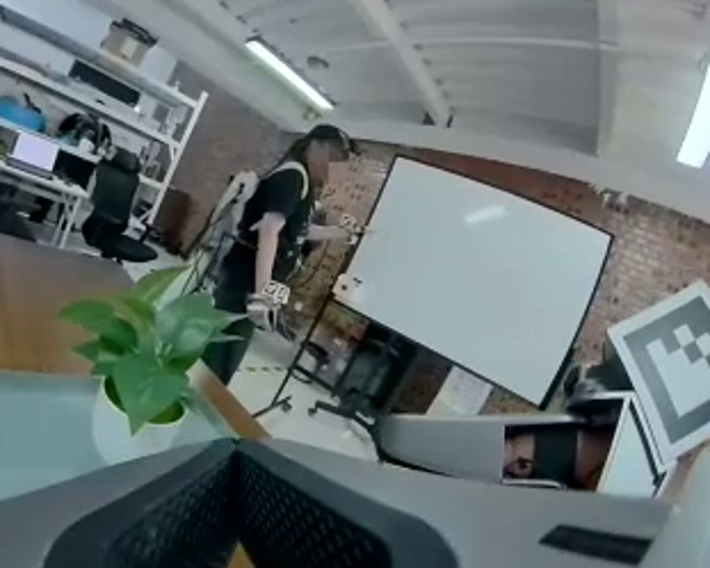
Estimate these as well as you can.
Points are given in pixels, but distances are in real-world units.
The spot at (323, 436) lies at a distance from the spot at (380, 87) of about 3.42 m.
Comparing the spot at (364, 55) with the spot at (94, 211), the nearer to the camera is the spot at (94, 211).
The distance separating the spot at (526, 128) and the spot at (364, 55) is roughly 1.66 m.
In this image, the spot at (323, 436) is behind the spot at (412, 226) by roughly 0.38 m.
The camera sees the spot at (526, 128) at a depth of 3.14 m.
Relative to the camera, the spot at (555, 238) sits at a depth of 1.74 m.
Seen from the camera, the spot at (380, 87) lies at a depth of 3.52 m.
